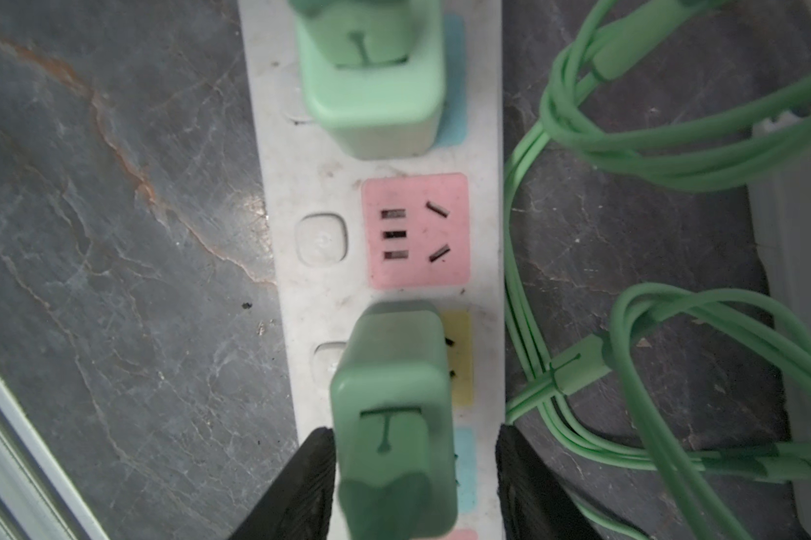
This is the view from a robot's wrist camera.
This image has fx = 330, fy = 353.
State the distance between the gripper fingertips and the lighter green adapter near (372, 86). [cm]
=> 8.8 cm
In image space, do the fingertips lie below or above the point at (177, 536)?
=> above
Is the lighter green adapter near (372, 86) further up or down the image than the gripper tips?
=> up
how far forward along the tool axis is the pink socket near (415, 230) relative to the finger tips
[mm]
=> 38 mm
